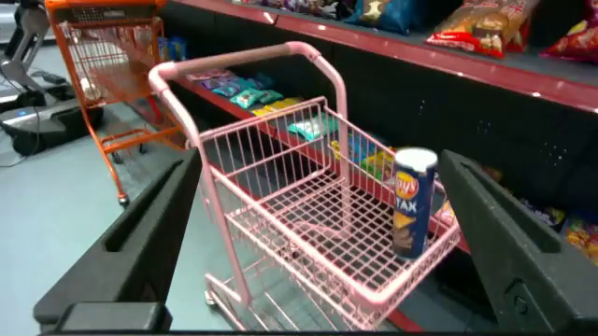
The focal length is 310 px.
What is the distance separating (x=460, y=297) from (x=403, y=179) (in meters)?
0.78

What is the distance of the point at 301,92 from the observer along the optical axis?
4.589 ft

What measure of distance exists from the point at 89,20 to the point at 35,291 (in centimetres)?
110.3

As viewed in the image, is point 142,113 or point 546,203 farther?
point 142,113

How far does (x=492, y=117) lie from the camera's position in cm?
89.7

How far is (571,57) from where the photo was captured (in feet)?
2.15

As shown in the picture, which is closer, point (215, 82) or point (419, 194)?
point (419, 194)

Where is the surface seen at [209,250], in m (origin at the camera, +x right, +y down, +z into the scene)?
(-0.399, 0.328, 1.318)

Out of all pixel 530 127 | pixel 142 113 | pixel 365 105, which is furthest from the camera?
pixel 142 113

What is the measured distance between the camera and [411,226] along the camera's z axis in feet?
1.80

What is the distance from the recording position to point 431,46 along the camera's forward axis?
0.69 meters

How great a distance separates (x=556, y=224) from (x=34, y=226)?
2.12m

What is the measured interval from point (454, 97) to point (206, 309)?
1.13 meters

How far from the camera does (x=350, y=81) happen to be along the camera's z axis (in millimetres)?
1183

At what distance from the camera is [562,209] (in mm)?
861

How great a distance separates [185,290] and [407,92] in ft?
3.66

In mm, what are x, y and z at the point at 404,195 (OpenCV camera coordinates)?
(179, 35, 529)

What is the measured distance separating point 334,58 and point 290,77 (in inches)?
10.85

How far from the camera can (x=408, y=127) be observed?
43.26 inches

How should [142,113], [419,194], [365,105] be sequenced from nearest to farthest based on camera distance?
[419,194] < [365,105] < [142,113]

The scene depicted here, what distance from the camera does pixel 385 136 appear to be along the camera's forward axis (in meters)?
1.18

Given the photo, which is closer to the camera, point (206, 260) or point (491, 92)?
point (491, 92)

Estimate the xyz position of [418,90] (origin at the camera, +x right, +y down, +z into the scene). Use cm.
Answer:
(39.2, -28.7, 101.6)
